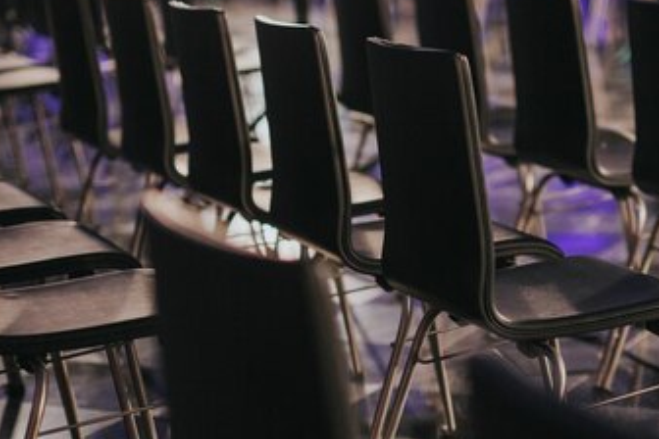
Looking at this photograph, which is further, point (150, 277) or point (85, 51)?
point (85, 51)

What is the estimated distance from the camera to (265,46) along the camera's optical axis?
341 centimetres

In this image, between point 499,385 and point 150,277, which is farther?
point 150,277

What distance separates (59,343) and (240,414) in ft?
4.34

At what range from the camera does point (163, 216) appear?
1.66m

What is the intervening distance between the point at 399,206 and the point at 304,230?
46 centimetres

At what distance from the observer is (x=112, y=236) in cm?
575

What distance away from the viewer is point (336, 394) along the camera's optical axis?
1.40 m

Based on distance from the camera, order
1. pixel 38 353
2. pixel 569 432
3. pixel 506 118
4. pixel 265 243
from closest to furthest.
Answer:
pixel 569 432
pixel 38 353
pixel 265 243
pixel 506 118

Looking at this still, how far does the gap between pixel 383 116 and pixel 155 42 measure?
1.30 m

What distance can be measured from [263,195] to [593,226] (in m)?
2.24

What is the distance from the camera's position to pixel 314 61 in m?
3.21

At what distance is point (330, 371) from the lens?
4.59 ft

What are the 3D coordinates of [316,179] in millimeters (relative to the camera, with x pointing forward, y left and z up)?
(3364, 27, 86)

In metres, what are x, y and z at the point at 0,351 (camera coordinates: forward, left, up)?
(2.82, 0.60, -0.24)

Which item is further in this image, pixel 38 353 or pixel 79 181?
pixel 79 181

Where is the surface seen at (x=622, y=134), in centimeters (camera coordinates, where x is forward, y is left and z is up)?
(464, -86, 25)

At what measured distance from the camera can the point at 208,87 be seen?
3.82 meters

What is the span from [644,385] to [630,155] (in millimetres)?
670

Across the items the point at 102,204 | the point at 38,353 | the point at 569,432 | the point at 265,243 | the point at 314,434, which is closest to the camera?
the point at 569,432

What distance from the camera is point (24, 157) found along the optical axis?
731 cm

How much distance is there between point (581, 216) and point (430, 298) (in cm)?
316

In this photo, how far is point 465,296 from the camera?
9.55 feet
